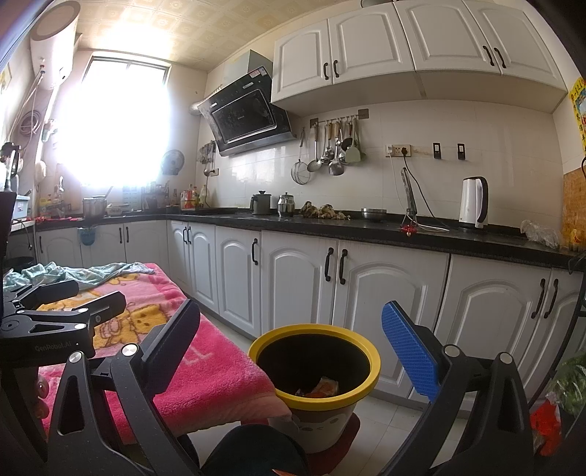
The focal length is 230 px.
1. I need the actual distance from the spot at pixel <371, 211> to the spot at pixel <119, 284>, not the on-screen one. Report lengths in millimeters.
about 1133 millimeters
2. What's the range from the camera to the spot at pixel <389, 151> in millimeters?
about 1121 millimeters
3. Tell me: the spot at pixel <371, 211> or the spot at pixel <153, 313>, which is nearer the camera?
the spot at pixel <153, 313>
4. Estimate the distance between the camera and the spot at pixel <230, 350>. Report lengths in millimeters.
about 343 millimeters
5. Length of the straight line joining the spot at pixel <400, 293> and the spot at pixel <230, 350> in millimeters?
about 555 millimeters
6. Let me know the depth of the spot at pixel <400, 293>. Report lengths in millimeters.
about 656 millimeters
